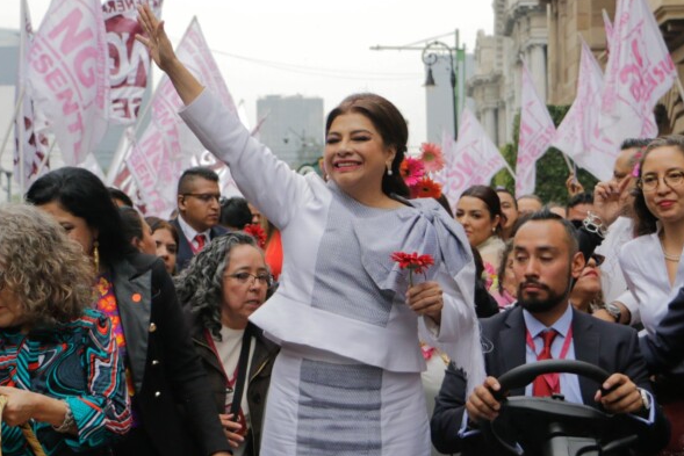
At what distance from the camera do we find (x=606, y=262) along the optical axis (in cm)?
710

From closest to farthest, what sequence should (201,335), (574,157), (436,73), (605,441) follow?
(605,441) < (201,335) < (574,157) < (436,73)

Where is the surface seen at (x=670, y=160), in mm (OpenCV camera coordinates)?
(1524, -312, 5947)

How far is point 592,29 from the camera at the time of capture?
149ft

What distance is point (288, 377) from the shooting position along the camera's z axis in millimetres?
4311

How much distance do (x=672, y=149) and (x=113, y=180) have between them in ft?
45.8

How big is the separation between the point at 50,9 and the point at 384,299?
26.3 ft

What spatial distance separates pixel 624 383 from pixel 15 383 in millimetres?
1950

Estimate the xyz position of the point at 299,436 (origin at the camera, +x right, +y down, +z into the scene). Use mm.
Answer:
(-143, 696, 4244)

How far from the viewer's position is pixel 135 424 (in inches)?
197

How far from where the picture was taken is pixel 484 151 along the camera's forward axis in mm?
20231

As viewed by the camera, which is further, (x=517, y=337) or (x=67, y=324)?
(x=517, y=337)

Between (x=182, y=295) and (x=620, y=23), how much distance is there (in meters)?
8.84

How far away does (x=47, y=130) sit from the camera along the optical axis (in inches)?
475

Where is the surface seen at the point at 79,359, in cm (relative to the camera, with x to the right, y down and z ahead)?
(-88, 44, 424)

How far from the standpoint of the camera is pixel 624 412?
4.18 meters

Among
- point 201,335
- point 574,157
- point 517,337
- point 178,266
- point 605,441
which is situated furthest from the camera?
point 574,157

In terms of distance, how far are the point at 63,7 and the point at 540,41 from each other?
6199 cm

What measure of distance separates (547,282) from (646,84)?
8856 millimetres

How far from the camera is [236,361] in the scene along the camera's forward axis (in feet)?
19.6

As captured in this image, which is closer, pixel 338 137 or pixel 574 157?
pixel 338 137

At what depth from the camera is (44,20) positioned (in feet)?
37.6

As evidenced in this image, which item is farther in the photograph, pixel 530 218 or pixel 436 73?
pixel 436 73
